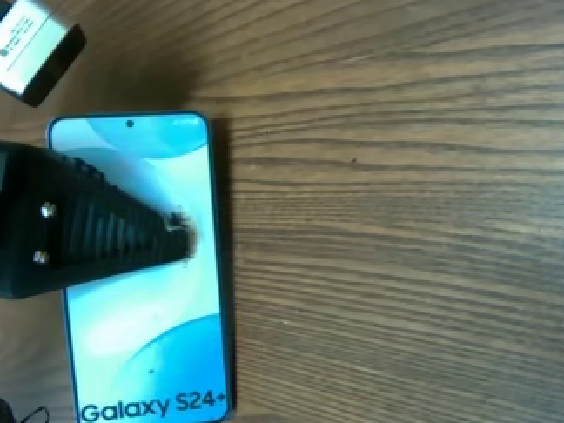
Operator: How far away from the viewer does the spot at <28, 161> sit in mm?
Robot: 244
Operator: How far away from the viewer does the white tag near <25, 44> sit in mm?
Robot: 242
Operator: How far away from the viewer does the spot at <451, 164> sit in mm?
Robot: 213
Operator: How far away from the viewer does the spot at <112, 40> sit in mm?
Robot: 357
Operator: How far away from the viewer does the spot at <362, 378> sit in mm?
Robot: 241
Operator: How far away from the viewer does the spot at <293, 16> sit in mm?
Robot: 262
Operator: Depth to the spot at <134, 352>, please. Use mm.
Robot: 282
